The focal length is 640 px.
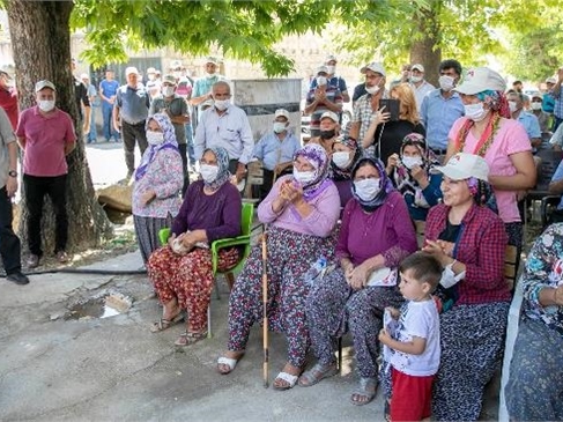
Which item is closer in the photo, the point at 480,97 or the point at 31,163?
the point at 480,97

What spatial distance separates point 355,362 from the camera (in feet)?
13.6

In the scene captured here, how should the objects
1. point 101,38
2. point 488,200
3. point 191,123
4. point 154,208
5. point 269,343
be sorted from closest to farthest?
point 488,200, point 269,343, point 154,208, point 101,38, point 191,123

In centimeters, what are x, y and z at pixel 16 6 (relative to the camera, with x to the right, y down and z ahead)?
(-264, -204, 629)

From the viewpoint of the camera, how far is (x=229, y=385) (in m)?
3.96

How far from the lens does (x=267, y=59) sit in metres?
6.04

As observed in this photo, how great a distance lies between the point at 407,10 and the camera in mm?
6058

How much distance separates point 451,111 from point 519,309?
11.3ft

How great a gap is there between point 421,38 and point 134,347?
904cm

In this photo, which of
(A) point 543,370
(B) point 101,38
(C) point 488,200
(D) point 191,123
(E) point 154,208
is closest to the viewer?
(A) point 543,370

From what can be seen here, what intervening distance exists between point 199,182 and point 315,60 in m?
20.2

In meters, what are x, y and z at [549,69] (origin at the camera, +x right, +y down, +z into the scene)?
(11.11, -5.85, 26.77)

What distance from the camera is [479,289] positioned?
357 centimetres

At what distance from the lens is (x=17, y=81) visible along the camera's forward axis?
645 centimetres

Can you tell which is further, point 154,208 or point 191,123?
point 191,123

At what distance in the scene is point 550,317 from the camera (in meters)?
3.28

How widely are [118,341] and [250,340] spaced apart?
38.4 inches

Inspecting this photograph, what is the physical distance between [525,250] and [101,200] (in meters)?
5.36

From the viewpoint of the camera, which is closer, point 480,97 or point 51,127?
point 480,97

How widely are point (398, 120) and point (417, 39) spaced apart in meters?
6.55

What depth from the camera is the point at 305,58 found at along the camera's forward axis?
24320 mm

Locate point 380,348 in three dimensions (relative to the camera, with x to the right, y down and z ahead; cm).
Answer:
(58, 81, 376)

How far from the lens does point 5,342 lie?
4663mm
